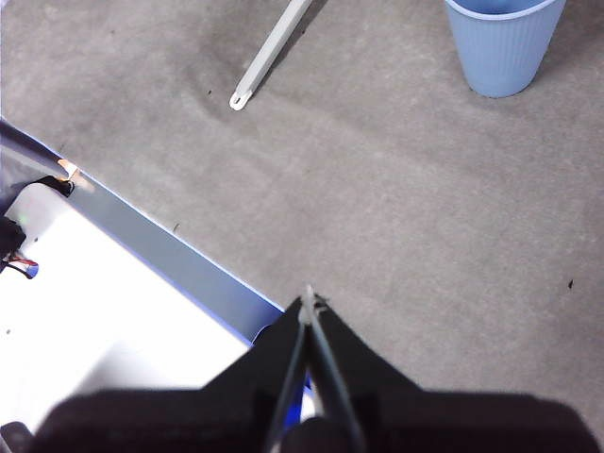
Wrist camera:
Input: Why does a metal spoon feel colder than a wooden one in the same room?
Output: Metal conducts heat away from your hand faster than wood does.
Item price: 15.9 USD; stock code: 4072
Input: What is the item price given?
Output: 15.9 USD
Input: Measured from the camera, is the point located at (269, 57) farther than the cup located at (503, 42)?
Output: Yes
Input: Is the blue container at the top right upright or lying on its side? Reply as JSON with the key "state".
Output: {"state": "upright"}
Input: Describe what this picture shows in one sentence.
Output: A dark gripper reaches over a grey surface with a blue container and a pale strip with a hole near its end, while a bright white area with a raised edge fills the lower left.
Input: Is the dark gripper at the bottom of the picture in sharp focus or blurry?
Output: Mostly blurry
